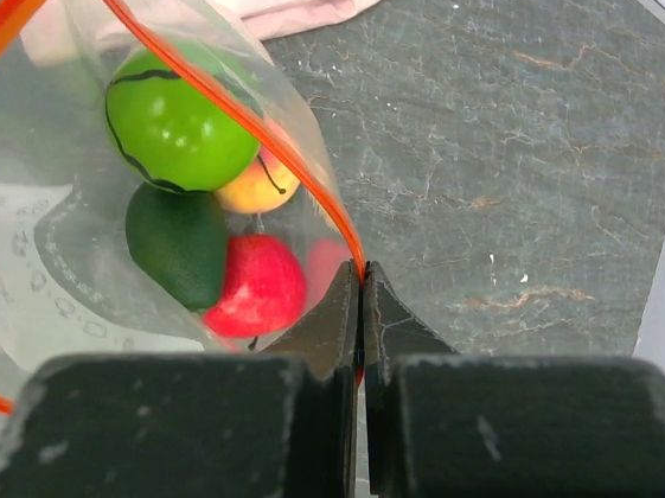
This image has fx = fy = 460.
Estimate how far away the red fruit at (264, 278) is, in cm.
31.1
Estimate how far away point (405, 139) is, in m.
0.439
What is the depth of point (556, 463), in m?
0.030
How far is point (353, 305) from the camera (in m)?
0.107
